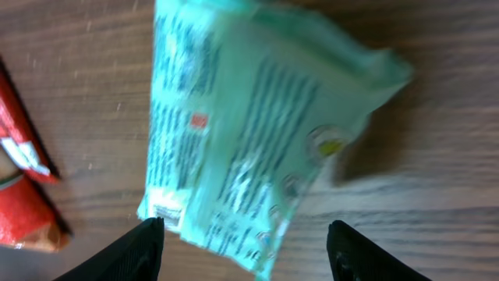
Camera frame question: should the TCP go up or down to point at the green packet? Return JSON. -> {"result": "up"}
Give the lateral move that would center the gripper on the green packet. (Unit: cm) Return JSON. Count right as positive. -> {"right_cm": 0.7}
